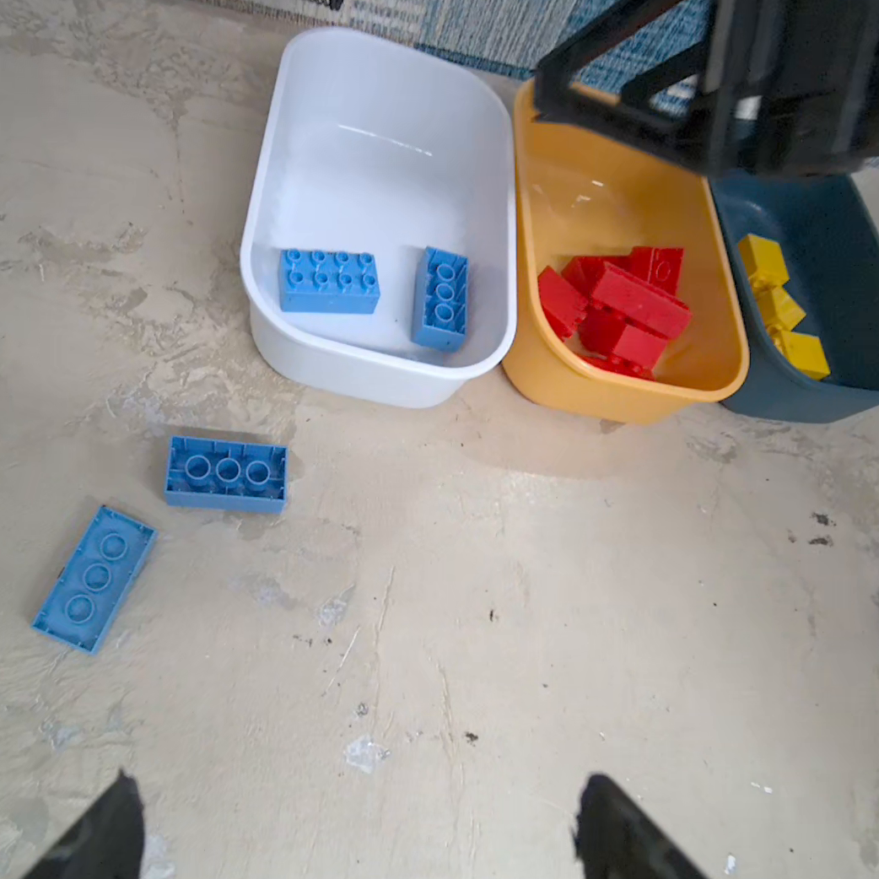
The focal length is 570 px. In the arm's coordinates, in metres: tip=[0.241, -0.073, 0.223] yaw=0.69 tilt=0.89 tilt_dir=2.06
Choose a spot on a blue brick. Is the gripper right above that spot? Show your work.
Blue brick: pixel (108, 558)
Going straight down, the gripper lands at: (252, 759)
Offset right in the image ≈ -0.079 m
Offset up in the image ≈ 0.088 m
Image right, in the arm's axes = (cos(yaw), sin(yaw)) = (cos(0.69), sin(0.69)) = (0.771, 0.637)
Image up, in the arm's axes = (-sin(yaw), cos(yaw)) = (-0.637, 0.771)
Move = offset right * image right + offset up * image up = -0.079 * (0.771, 0.637) + 0.088 * (-0.637, 0.771) = (-0.117, 0.018) m
Goal = tip + move = (0.241, -0.073) + (-0.117, 0.018) = (0.124, -0.055) m
Length of the move = sqrt((-0.117)^2 + 0.018^2) = 0.118 m
Lined up (within 0.02 m)? 0.118 >= 0.02, so no
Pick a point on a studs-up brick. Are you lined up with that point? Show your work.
Studs-up brick: pixel (327, 280)
Going straight down, the gripper lands at: (252, 759)
Offset right in the image ≈ 0.027 m
Offset up in the image ≈ 0.260 m
Image right, in the arm's axes = (cos(yaw), sin(yaw)) = (cos(0.69), sin(0.69)) = (0.771, 0.637)
Image up, in the arm's axes = (-sin(yaw), cos(yaw)) = (-0.637, 0.771)
Move = offset right * image right + offset up * image up = 0.027 * (0.771, 0.637) + 0.260 * (-0.637, 0.771) = (-0.145, 0.218) m
Goal = tip + move = (0.241, -0.073) + (-0.145, 0.218) = (0.096, 0.145) m
Length of the move = sqrt((-0.145)^2 + 0.218^2) = 0.262 m
Lined up (within 0.02 m)? 0.262 >= 0.02, so no
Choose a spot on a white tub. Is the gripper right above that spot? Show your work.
White tub: pixel (389, 164)
Going straight down, the gripper lands at: (252, 759)
Offset right in the image ≈ 0.078 m
Offset up in the image ≈ 0.392 m
Image right, in the arm's axes = (cos(yaw), sin(yaw)) = (cos(0.69), sin(0.69)) = (0.771, 0.637)
Image up, in the arm's axes = (-sin(yaw), cos(yaw)) = (-0.637, 0.771)
Move = offset right * image right + offset up * image up = 0.078 * (0.771, 0.637) + 0.392 * (-0.637, 0.771) = (-0.190, 0.352) m
Goal = tip + move = (0.241, -0.073) + (-0.190, 0.352) = (0.051, 0.279) m
Length of the move = sqrt((-0.190)^2 + 0.352^2) = 0.400 m
Lined up (within 0.02 m)? 0.400 >= 0.02, so no
